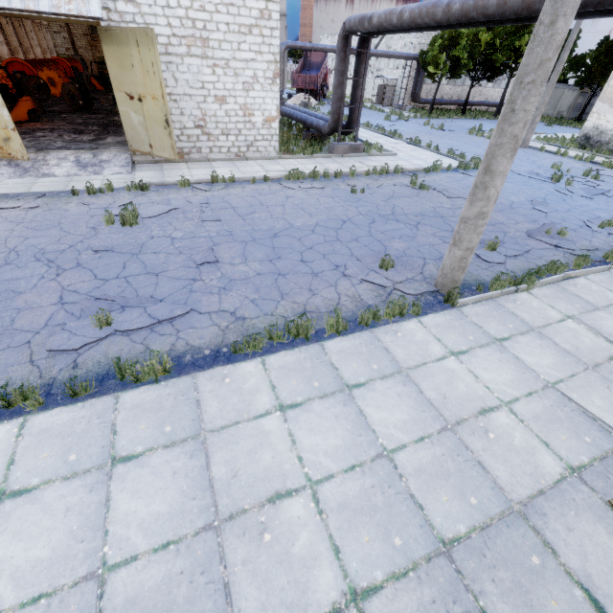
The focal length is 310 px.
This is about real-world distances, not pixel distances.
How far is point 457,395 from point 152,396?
4.27 meters

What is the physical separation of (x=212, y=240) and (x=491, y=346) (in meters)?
6.54

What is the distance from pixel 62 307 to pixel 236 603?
5.30m

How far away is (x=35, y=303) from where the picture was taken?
216 inches

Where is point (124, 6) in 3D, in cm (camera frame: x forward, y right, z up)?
(1038, -618, 1017)

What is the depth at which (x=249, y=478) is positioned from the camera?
11.1ft

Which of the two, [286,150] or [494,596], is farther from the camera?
[286,150]

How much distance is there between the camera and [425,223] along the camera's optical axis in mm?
9477

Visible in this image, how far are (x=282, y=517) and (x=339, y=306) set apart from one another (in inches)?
144

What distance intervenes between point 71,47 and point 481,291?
225 feet

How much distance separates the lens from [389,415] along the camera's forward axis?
13.5 ft

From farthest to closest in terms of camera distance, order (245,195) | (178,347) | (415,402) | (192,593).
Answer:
(245,195) → (178,347) → (415,402) → (192,593)

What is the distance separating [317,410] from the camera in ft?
13.5

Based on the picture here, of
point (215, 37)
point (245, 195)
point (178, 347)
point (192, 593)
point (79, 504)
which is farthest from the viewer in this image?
point (215, 37)

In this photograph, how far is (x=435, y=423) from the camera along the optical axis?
405 cm

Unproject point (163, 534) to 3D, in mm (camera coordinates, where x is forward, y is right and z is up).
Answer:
(2943, -1375, -2194)

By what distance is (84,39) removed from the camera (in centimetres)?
4672

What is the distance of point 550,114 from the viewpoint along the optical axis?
3950 centimetres

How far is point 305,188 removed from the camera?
445 inches

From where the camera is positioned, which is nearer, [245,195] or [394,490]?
[394,490]

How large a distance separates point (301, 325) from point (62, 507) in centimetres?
350

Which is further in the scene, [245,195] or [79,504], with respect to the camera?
[245,195]

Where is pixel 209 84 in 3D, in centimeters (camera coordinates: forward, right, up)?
(1249, -396, 904)
